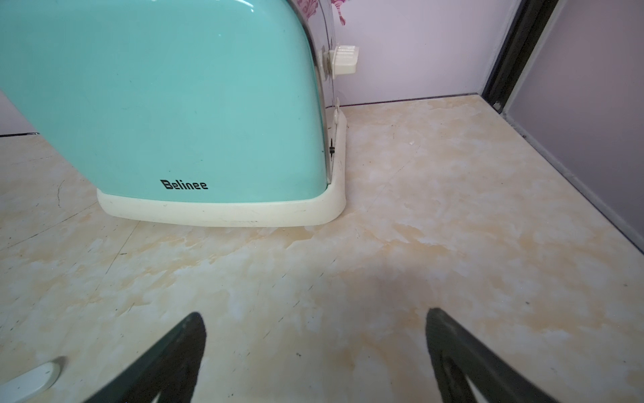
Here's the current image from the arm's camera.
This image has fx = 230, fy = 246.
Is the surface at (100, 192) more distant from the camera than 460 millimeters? No
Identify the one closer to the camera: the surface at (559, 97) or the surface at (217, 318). The surface at (217, 318)
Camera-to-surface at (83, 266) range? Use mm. 228 millimeters
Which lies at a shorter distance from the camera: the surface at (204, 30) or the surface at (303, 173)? The surface at (204, 30)
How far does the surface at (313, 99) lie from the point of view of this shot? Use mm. 146 millimeters
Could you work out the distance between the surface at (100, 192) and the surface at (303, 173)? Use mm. 225 millimeters
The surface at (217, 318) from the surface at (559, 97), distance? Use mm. 452 millimeters
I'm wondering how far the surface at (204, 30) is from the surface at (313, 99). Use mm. 68 millimeters
